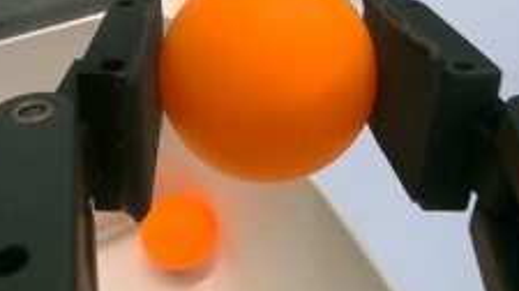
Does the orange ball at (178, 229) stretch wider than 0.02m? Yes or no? yes
